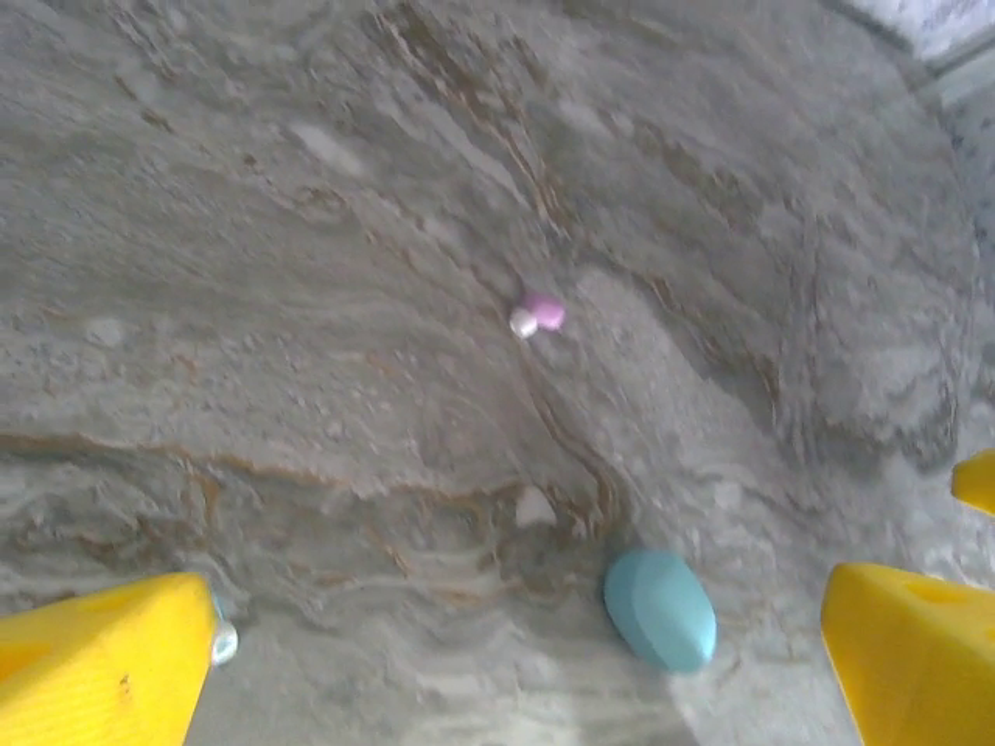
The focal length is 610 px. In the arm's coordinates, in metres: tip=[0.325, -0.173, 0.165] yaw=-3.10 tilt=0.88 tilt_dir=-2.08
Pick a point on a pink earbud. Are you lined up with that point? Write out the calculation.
Pink earbud: at (540, 311)
Spot straight below the gripper: (287, 570)
Gap right in the image ≈ 0.102 m
Gap up in the image ≈ 0.114 m
Image right, in the arm's axes = (cos(yaw), sin(yaw)) = (cos(-3.10), sin(-3.10)) = (-0.999, -0.042)
Image up, in the arm's axes = (-sin(yaw), cos(yaw)) = (0.042, -0.999)
Move = gap right · image right + gap up · image up = 0.102 · (-0.999, -0.042) + 0.114 · (0.042, -0.999) = (-0.097, -0.118) m
Target = tip + move = (0.325, -0.173) + (-0.097, -0.118) = (0.228, -0.291) m
Distance to move = √((-0.097)² + (-0.118)²) = 0.153 m
Lined up (within 0.02 m)? 0.153 ≥ 0.02, so no
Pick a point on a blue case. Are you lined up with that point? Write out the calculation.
Blue case: at (661, 608)
Spot straight below the gripper: (287, 570)
Gap right in the image ≈ 0.157 m
Gap up in the image ≈ -0.019 m
Image right, in the arm's axes = (cos(yaw), sin(yaw)) = (cos(-3.10), sin(-3.10)) = (-0.999, -0.042)
Image up, in the arm's axes = (-sin(yaw), cos(yaw)) = (0.042, -0.999)
Move = gap right · image right + gap up · image up = 0.157 · (-0.999, -0.042) + (-0.019) · (0.042, -0.999) = (-0.158, 0.012) m
Target = tip + move = (0.325, -0.173) + (-0.158, 0.012) = (0.167, -0.161) m
Distance to move = √((-0.158)² + 0.012²) = 0.158 m
Lined up (within 0.02 m)? 0.158 ≥ 0.02, so no
